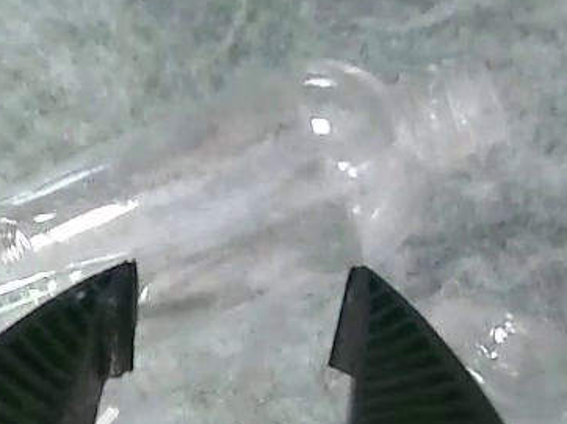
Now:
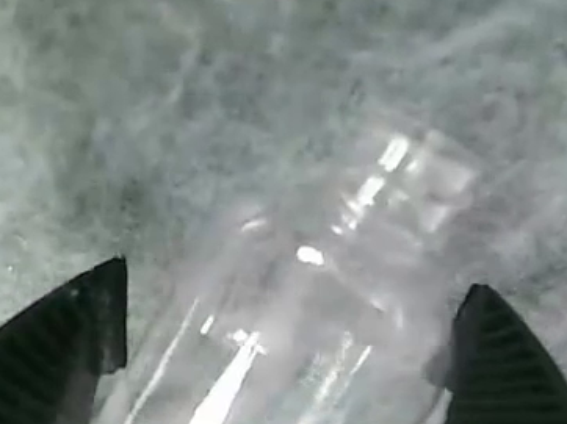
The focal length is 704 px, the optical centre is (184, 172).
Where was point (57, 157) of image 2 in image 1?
[133, 88]
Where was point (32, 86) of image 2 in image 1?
[121, 29]
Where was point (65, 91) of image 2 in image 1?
[145, 35]
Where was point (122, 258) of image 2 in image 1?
moved
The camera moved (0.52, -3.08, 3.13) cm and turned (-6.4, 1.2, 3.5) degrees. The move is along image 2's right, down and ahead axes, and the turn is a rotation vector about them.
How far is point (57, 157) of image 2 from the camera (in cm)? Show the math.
Same point in image 1: (133, 88)
Lens distortion: small
Without the rotation = (133, 88) rotated by (6.4, -1.2, -3.5) degrees = (109, 10)
Parallax in y = 10 - 157 = -147 px
Pixels from centre = 10 - 172 = -162 px
Depth = (focal length * move down - pixels from centre * move ahead) / parallax = (704 * (-3.08) - (-162) * 3.13) / (-147) = (-2168.32 - (-507.06)) / (-147) = -1661.26 / (-147) = 11.3 cm
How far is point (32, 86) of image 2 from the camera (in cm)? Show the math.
Same point in image 1: (121, 29)
Lens distortion: small
Without the rotation = (121, 29) rotated by (6.4, -1.2, -3.5) degrees = (93, -51)
Parallax in y = -51 - 86 = -137 px
Pixels from centre = -51 - 172 = -223 px
Depth = (focal length * move down - pixels from centre * move ahead) / parallax = (704 * (-3.08) - (-223) * 3.13) / (-137) = (-2168.32 - (-697.99)) / (-137) = -1470.33 / (-137) = 10.7 cm
